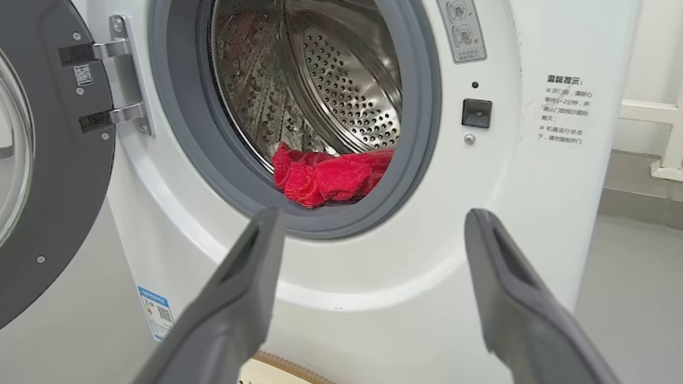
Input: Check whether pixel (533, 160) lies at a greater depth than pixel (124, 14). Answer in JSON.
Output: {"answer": false}
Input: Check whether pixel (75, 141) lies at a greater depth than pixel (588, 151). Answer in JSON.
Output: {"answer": true}
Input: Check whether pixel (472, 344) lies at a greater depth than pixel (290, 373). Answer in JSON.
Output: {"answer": false}
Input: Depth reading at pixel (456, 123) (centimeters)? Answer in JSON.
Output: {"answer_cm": 36.1}
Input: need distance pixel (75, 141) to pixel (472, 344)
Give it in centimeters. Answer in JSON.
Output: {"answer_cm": 45.3}
